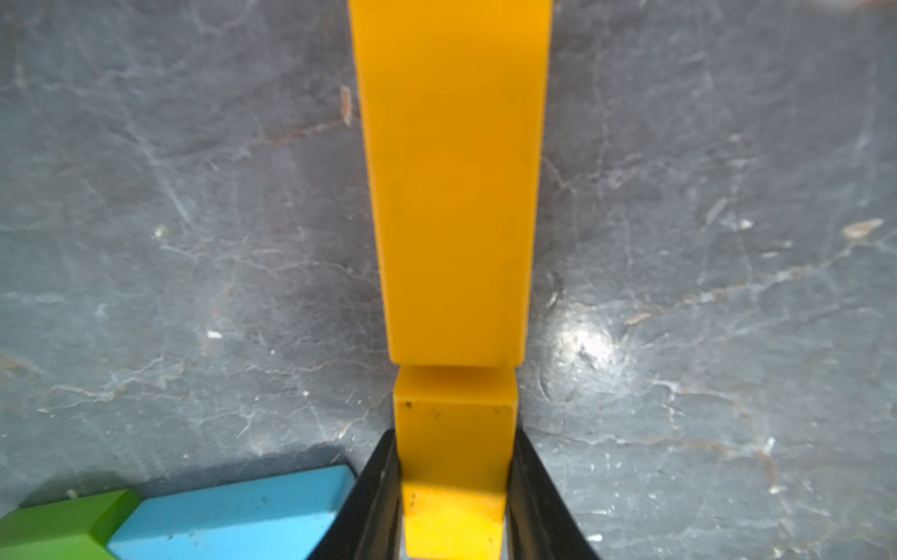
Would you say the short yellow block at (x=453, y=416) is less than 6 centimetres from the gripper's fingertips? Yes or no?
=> Yes
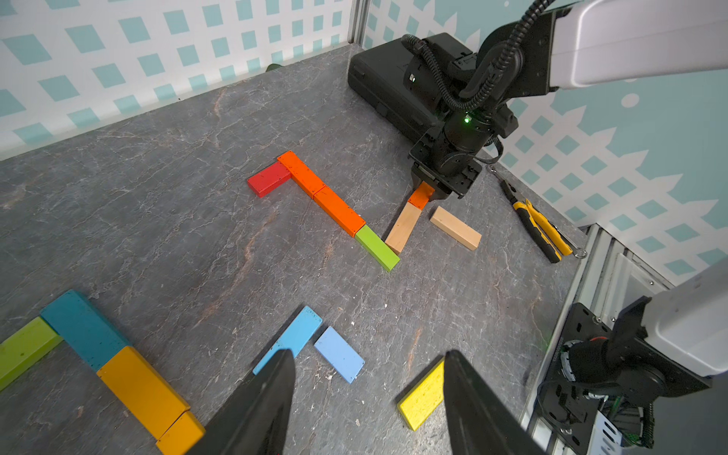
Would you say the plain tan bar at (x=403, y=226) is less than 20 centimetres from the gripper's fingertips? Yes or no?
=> No
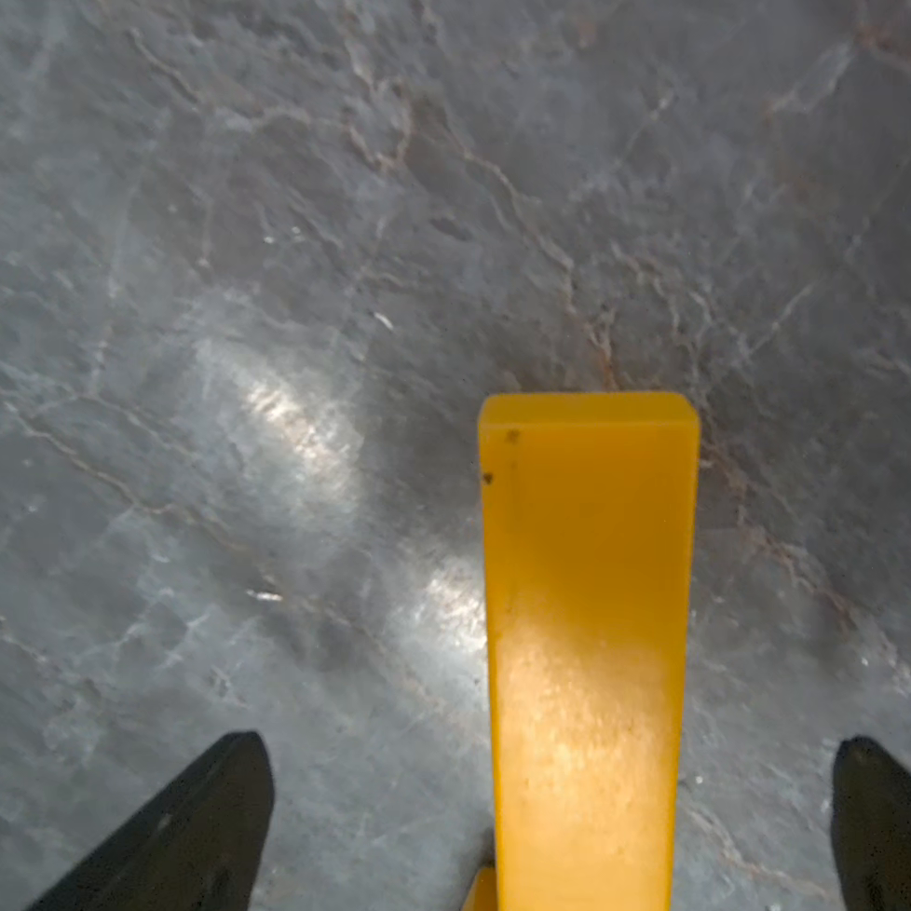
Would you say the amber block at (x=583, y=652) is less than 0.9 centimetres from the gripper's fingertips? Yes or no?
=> No
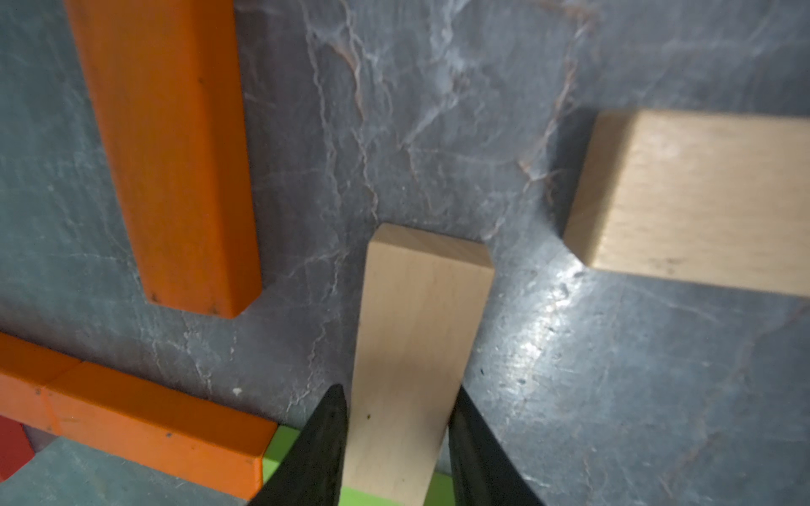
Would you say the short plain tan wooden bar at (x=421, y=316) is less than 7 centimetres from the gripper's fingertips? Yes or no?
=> Yes
